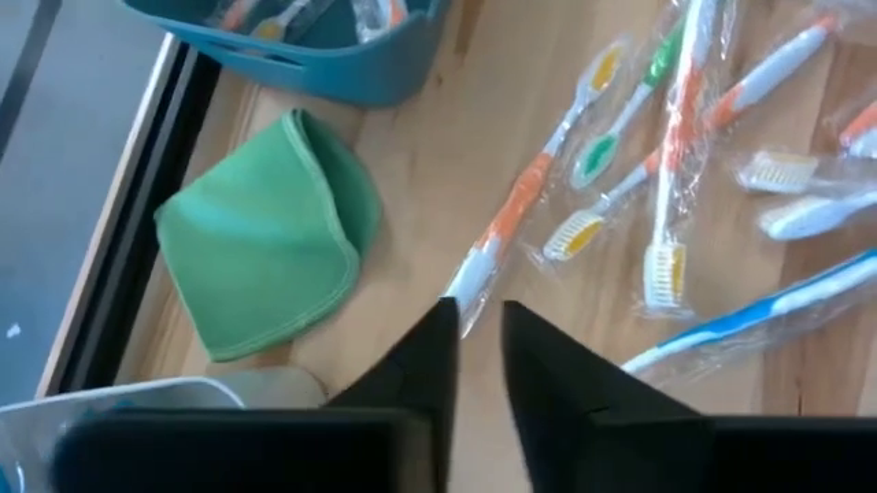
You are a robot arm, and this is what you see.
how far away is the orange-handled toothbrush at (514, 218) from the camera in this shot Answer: 22.6 centimeters
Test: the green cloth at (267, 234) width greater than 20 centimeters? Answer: No
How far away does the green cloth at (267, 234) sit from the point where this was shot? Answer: 22.6 centimeters
